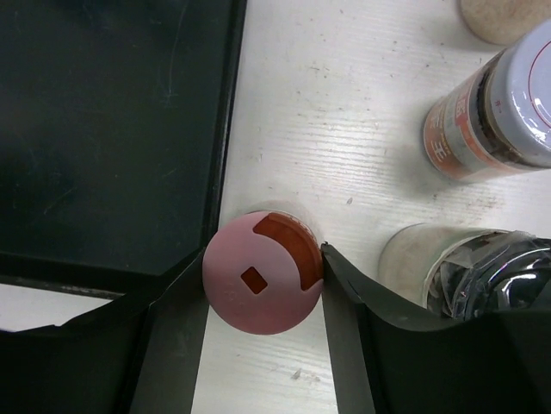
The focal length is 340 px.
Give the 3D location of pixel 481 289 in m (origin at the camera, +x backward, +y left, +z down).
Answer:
(-0.120, -0.073, 0.028)

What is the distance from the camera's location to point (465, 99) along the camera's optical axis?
167 millimetres

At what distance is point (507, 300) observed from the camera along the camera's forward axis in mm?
118

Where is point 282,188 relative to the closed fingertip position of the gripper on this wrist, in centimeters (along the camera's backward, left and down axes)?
(-8.5, -0.9, -3.4)

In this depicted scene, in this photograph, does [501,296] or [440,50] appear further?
[440,50]

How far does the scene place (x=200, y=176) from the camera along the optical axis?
0.237 m

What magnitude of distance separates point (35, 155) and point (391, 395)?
27.7 centimetres

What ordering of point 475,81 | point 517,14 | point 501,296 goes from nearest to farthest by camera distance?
point 501,296
point 475,81
point 517,14

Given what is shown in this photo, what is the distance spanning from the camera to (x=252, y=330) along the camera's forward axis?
0.128 metres

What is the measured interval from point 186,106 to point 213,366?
7.20 inches

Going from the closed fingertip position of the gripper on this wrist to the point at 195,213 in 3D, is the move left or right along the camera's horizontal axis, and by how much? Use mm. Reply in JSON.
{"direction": "left", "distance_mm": 52}

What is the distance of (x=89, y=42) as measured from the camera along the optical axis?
9.54 inches

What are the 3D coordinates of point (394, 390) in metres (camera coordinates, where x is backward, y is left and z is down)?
(-0.060, -0.021, 0.032)

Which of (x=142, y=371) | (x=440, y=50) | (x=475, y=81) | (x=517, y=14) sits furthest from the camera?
(x=440, y=50)

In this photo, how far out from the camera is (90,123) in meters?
0.242

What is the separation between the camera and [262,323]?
0.127 meters

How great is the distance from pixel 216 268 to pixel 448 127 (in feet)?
0.488

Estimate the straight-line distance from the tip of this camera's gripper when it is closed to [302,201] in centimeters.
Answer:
9.1

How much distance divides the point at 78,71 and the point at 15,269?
0.150 meters

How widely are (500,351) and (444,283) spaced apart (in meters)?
0.109

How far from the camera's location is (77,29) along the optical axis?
0.797ft

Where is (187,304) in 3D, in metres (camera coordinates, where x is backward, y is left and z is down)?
(-0.108, 0.029, 0.030)

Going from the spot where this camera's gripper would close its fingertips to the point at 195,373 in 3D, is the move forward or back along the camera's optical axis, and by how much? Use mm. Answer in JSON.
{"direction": "back", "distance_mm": 32}

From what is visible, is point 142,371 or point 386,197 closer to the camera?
point 142,371

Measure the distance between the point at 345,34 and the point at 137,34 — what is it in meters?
0.148

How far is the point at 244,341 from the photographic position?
0.233m

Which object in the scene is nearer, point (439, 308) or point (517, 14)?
point (439, 308)
